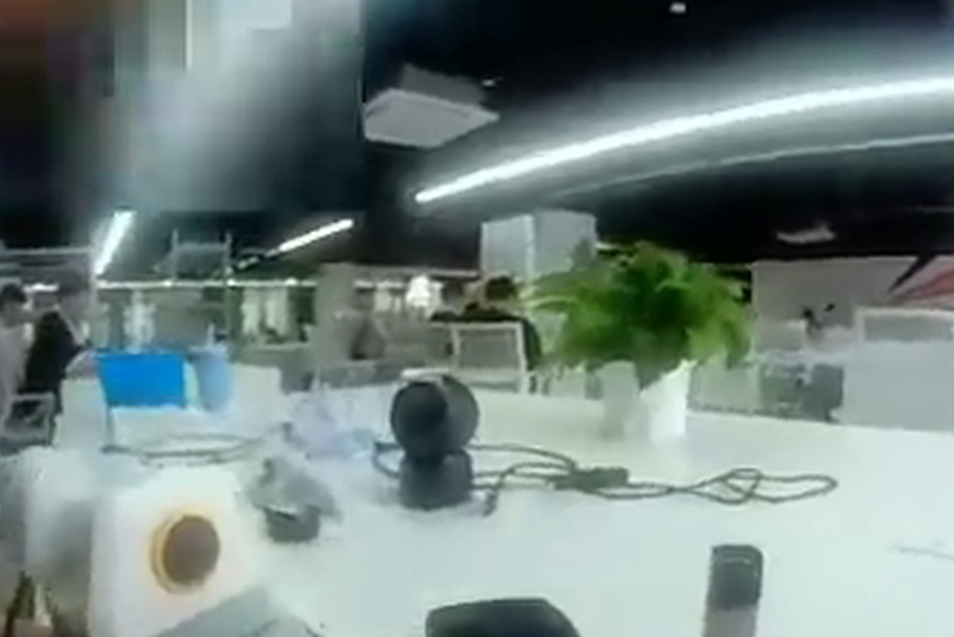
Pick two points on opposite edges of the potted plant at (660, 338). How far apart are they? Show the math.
True size ~ 27.5 cm
Endpoints: (577, 368), (747, 308)
Apparent size = sqrt((747 - 577)**2 + (368 - 308)**2) = 180 px
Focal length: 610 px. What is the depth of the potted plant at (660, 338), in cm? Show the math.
Depth = focal length * true size / apparent size = 610 * 27.5 / 180 = 93.2 cm
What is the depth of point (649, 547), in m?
0.495
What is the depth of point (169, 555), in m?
0.156
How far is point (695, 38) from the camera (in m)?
2.983
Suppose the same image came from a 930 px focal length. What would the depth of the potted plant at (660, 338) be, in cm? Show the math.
Depth = focal length * true size / apparent size = 930 * 27.5 / 180 = 142.1 cm
